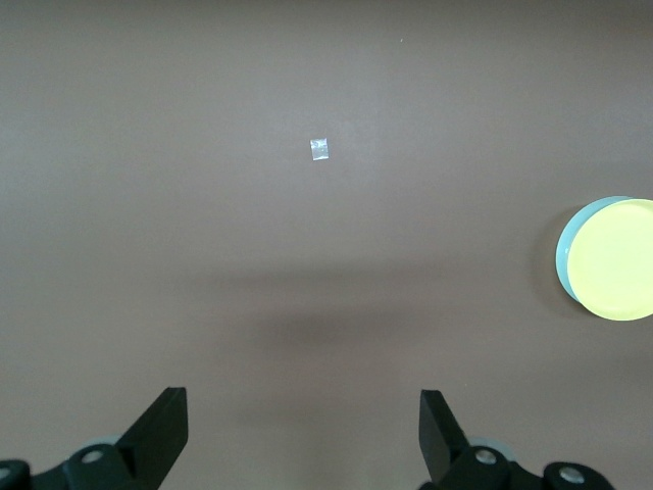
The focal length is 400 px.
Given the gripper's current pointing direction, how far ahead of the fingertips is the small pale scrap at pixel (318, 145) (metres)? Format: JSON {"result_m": 0.392}
